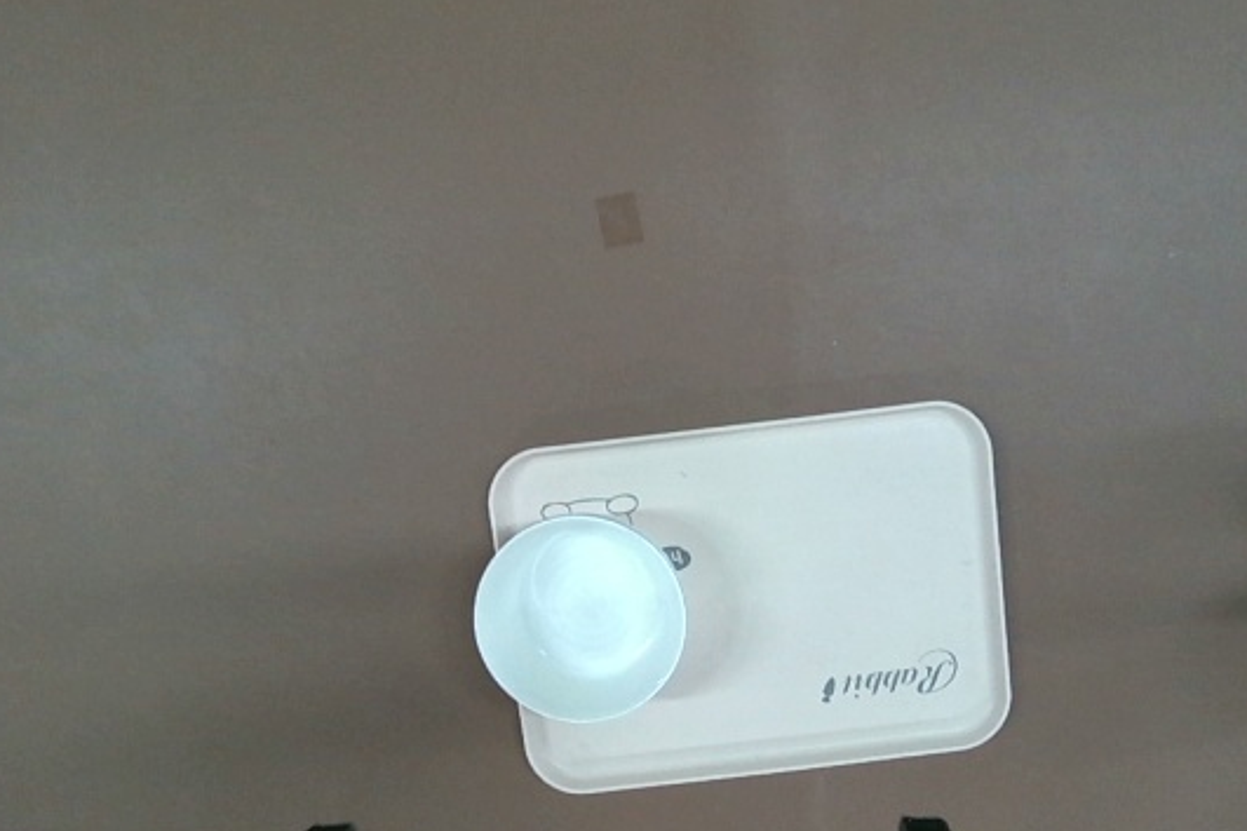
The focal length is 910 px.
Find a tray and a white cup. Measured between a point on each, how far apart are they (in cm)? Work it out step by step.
Tray: at (827, 541), depth ≈ 56.2 cm
White cup: at (581, 623), depth ≈ 55.5 cm
Difference across the image ≈ 15.9 cm
Depth difference = 56.2 − 55.5 = 0.7 cm
Distance = √(difference across the image² + depth difference²) = √(15.9² + 0.7²) = 15.9 cm
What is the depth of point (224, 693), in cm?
57.8
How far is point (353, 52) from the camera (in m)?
0.529
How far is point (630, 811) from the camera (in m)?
0.586
